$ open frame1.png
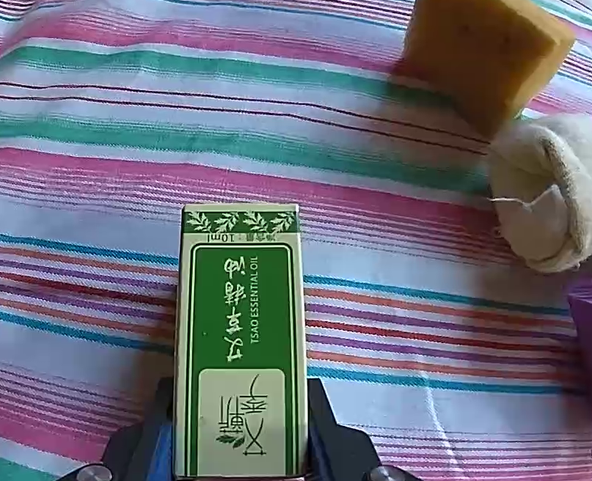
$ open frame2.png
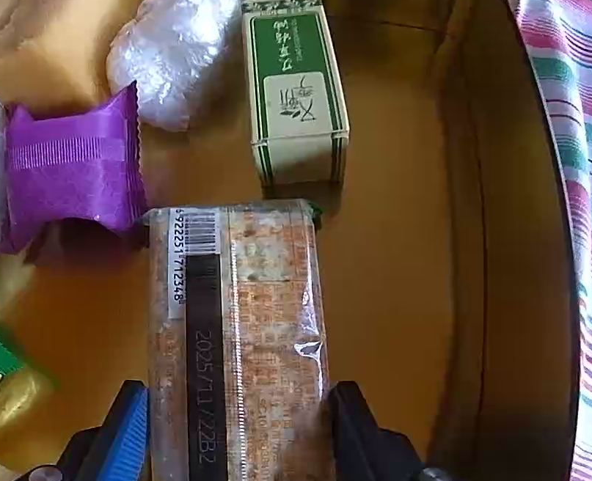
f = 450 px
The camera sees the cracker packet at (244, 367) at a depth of 10.5 cm.
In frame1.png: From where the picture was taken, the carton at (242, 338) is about 10.2 cm away.
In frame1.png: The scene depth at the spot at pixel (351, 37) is 21.4 cm.
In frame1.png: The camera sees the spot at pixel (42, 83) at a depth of 18.1 cm.
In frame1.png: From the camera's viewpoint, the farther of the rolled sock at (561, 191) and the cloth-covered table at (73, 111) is the cloth-covered table.
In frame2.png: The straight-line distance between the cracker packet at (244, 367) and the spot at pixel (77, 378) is 8.0 cm.
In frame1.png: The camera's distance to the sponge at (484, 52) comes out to 17.1 cm.
